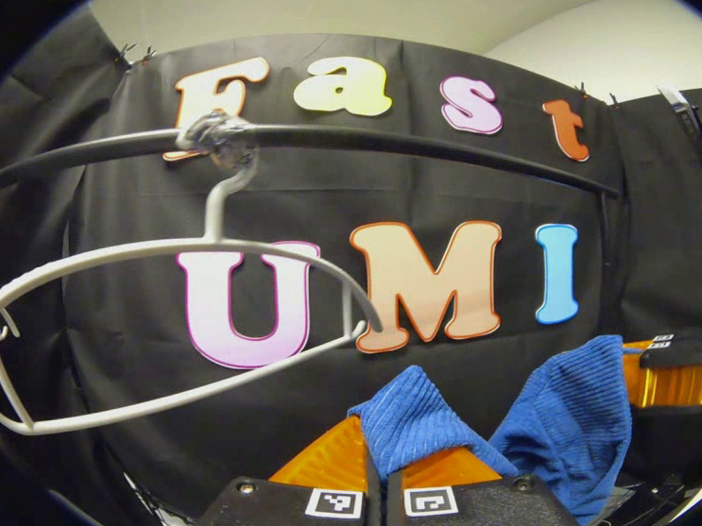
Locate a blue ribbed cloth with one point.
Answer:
(571,408)

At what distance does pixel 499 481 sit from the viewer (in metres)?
0.059

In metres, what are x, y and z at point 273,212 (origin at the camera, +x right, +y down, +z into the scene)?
(-0.164, -0.121, 0.614)

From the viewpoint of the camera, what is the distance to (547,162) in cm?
65.0

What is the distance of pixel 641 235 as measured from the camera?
1.791 feet

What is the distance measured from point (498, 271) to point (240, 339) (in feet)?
1.903

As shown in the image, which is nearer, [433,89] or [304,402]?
[304,402]

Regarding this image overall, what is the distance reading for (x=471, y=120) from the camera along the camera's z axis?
67.4cm

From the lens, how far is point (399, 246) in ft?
2.006

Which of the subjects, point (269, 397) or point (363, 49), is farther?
point (363, 49)

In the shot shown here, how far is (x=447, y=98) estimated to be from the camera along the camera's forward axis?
68.1 cm

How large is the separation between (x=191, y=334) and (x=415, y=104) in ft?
2.672

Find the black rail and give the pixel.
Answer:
(344, 139)

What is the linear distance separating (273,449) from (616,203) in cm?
113.4

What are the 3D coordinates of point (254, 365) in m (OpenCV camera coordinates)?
(-0.201, 0.234, 0.562)

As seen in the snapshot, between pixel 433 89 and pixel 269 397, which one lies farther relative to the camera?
pixel 433 89

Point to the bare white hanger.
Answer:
[155,323]

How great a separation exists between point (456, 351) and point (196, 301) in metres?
0.565

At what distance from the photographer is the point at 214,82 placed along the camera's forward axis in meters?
0.619

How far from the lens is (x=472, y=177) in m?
0.648
